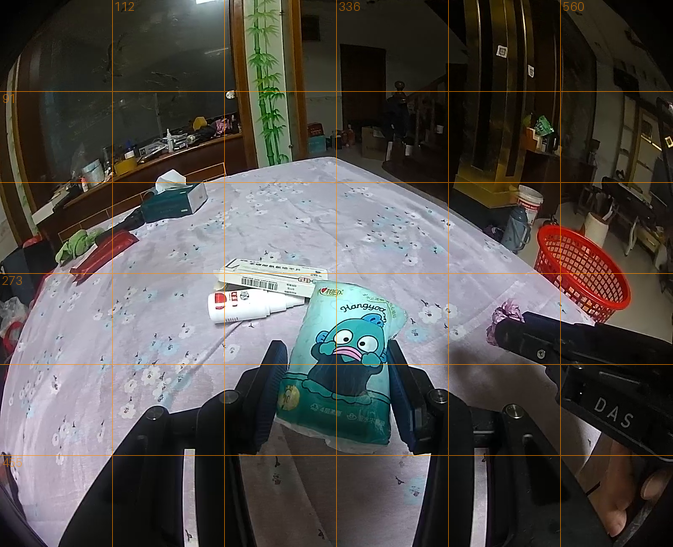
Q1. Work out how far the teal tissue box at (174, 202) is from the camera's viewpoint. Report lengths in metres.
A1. The teal tissue box at (174, 202) appears at a camera distance of 0.444 metres.

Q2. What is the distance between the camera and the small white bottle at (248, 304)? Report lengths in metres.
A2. The range from the camera to the small white bottle at (248, 304) is 0.229 metres.

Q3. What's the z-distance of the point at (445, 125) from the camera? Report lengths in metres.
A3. The distance between the camera and the point at (445, 125) comes out to 2.629 metres.

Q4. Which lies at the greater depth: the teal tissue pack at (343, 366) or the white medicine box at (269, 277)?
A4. When the teal tissue pack at (343, 366) and the white medicine box at (269, 277) are compared by camera distance, the farther is the white medicine box.

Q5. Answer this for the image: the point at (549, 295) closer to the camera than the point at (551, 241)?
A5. Yes

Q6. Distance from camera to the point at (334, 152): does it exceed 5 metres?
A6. No

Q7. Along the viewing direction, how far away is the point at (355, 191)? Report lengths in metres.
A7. Relative to the camera, the point at (355, 191) sits at a depth of 0.497 metres.

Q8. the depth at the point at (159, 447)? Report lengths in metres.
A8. The range from the camera to the point at (159, 447) is 0.049 metres.

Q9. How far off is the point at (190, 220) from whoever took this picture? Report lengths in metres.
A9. The point at (190, 220) lies at roughly 0.447 metres from the camera.

